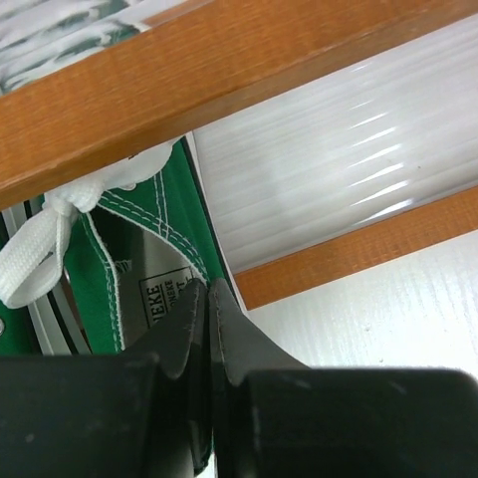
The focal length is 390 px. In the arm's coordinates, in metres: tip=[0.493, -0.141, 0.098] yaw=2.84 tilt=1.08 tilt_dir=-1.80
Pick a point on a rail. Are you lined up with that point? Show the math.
Rail: pixel (181, 81)
Where the gripper would land if lowered straight down: (228, 299)
Offset right in the picture: about 0.009 m (measured in the arm's xy plane; from this camera angle, the point appears left of the landing spot)
Offset up in the picture: about 0.033 m
Picture right, in the arm's axes = (cos(yaw), sin(yaw)) = (cos(2.84), sin(2.84)) = (-0.955, 0.297)
Picture up, in the arm's axes = (-sin(yaw), cos(yaw)) = (-0.297, -0.955)
Move = offset right * picture right + offset up * picture up = 0.009 * (-0.955, 0.297) + 0.033 * (-0.297, -0.955) = (-0.018, -0.029) m
Goal = tip + move = (0.493, -0.141) + (-0.018, -0.029) = (0.475, -0.170) m
Distance to move = sqrt((-0.018)^2 + (-0.029)^2) = 0.034 m
Lined up (within 0.02 m)? 0.034 >= 0.02, so no
